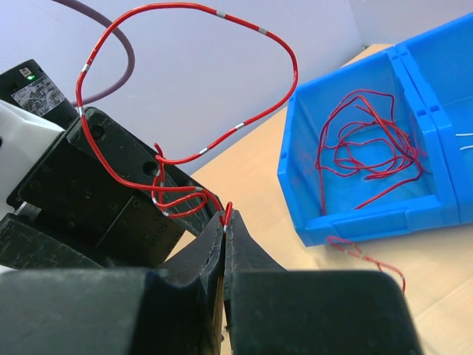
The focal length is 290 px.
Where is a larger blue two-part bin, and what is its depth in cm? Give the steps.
Pixel: (424, 203)
Endpoints: (278, 177), (436, 132)
Apparent span = √((436 − 278)² + (177 − 132)²) = 164 px
Real span ≈ 14.7 cm
Distance from the camera = focal length × real span / apparent span = 290 × 14.7 / 164 = 26.0 cm
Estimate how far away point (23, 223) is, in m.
0.14
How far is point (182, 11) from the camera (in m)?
0.58
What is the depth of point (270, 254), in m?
0.39
